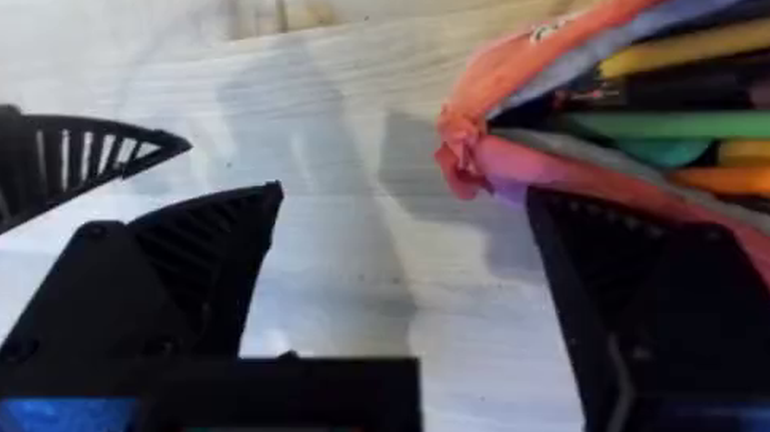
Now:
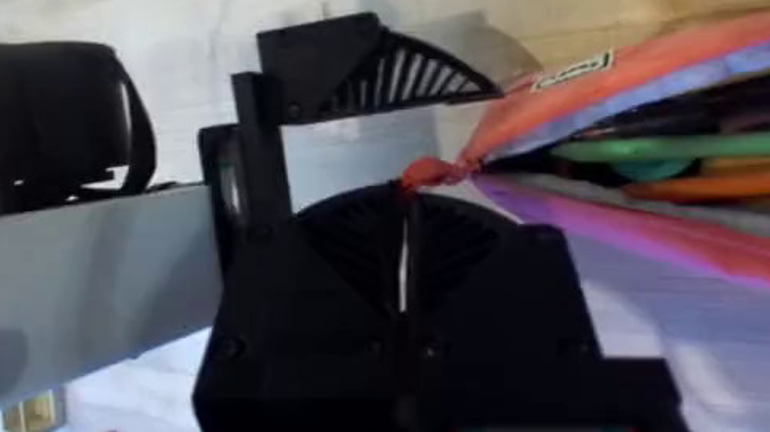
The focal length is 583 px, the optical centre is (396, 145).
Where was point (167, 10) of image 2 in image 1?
out of view
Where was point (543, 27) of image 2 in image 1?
out of view
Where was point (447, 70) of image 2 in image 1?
moved
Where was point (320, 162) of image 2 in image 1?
[266, 138]
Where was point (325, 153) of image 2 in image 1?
[271, 127]
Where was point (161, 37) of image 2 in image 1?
out of view
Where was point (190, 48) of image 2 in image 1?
out of view
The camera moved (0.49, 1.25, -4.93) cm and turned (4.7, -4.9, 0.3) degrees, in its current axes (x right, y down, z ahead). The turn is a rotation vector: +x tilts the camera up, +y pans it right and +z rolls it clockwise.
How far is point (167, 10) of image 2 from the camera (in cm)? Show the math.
Same point in image 1: out of view, so can't triangulate
Depth by eye ≈ 44.9 cm
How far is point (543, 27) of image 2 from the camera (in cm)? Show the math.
Same point in image 1: out of view, so can't triangulate
Depth by eye ≈ 30.6 cm
